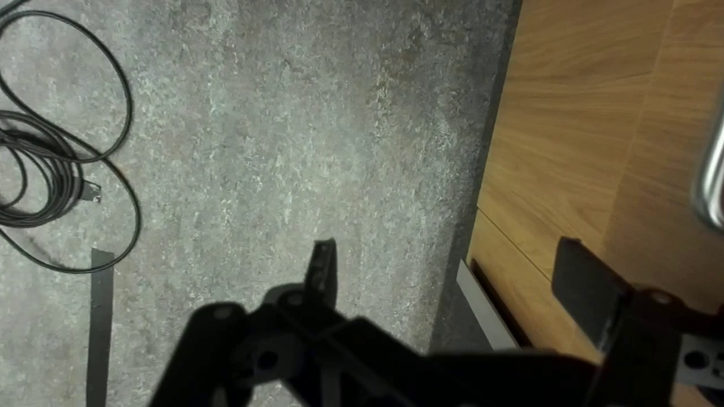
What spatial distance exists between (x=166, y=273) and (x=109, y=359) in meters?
0.281

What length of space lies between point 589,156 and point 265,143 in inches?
24.56

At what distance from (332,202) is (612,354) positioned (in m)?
0.839

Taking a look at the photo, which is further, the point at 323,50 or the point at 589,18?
the point at 323,50

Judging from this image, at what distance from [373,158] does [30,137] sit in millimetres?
704

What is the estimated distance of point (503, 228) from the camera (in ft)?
2.175

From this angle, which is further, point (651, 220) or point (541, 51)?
point (541, 51)

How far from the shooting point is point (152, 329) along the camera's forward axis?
0.990 m

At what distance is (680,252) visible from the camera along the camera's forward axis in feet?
1.043

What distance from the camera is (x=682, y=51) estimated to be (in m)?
0.341

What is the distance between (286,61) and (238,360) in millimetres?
804

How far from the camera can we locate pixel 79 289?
0.956 metres

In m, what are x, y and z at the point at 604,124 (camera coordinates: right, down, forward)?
(0.251, -0.083, 0.432)

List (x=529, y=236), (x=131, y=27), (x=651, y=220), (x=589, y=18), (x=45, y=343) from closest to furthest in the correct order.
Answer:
(x=651, y=220) < (x=589, y=18) < (x=529, y=236) < (x=131, y=27) < (x=45, y=343)

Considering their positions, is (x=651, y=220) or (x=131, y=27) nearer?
(x=651, y=220)

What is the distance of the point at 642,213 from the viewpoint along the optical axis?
362mm

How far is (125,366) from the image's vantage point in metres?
1.017

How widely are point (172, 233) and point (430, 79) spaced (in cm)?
65.0

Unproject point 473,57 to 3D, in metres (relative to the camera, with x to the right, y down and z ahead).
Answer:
(0.221, -0.296, 0.837)

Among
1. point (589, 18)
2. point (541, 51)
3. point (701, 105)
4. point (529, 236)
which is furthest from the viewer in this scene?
point (541, 51)

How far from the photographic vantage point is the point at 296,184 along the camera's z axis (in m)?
0.903

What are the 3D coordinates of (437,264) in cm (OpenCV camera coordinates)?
(17.2, 14.1, 96.9)

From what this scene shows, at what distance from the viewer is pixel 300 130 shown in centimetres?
86.9
